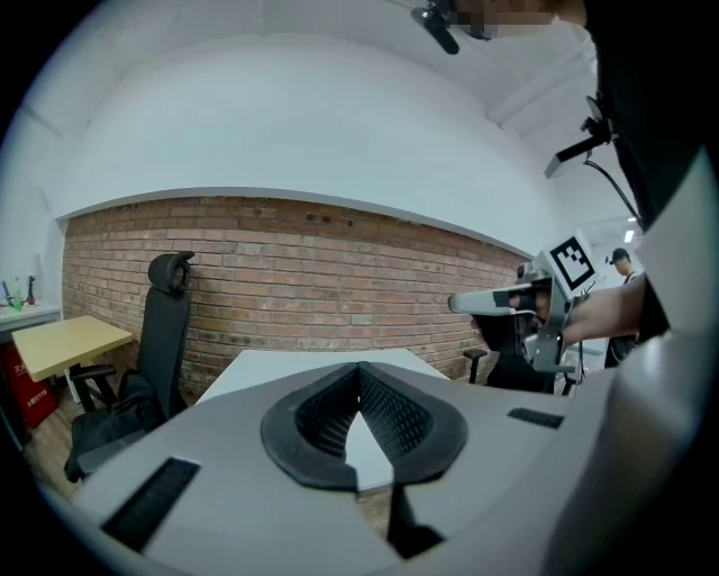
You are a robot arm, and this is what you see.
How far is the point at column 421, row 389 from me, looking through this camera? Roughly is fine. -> About 7 cm
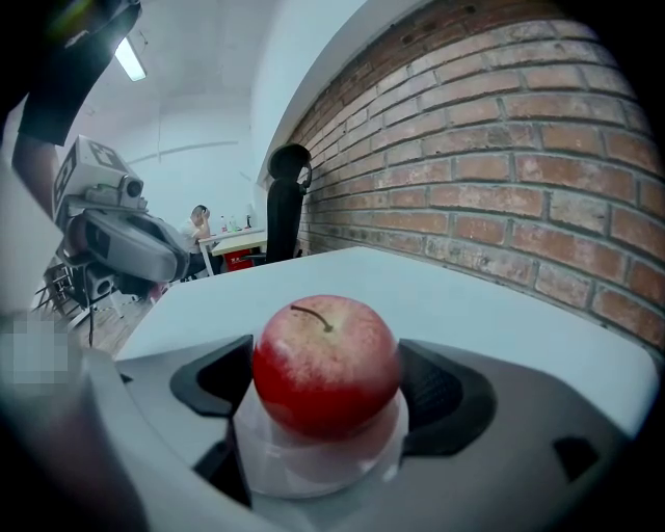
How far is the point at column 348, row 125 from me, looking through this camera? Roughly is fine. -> About 46 cm
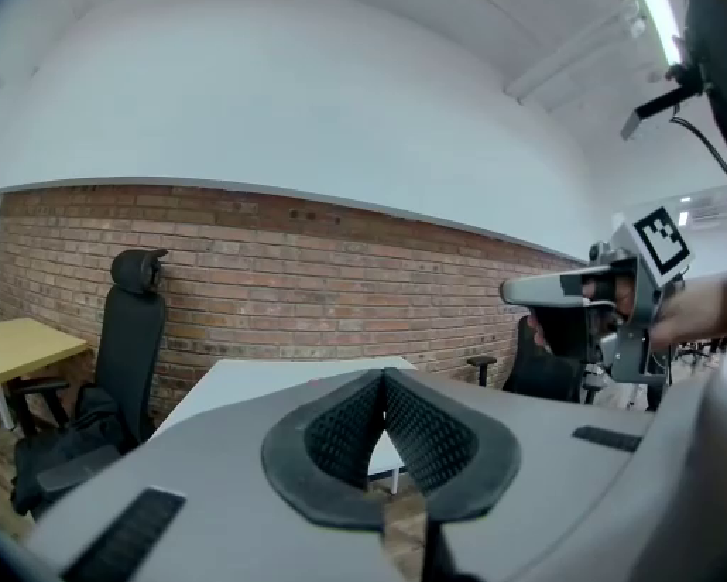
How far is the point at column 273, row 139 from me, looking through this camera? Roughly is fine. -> About 69 cm
